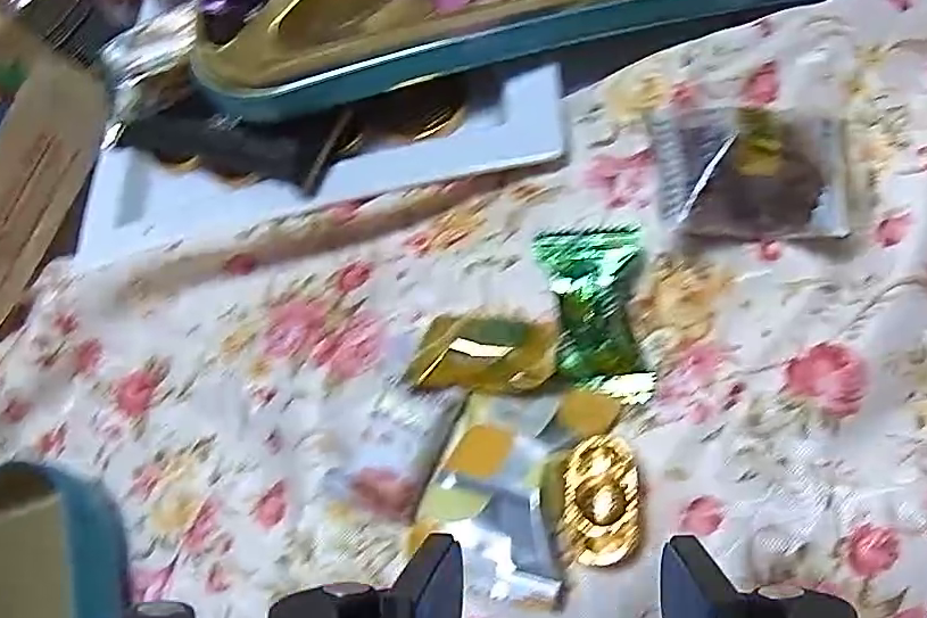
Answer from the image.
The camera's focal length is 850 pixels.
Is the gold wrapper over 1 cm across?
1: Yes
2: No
1
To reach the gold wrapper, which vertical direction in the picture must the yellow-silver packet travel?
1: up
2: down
1
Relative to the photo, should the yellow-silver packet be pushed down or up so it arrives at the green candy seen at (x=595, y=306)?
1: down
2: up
2
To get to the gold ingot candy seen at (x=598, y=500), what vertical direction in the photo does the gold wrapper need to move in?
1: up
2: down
2
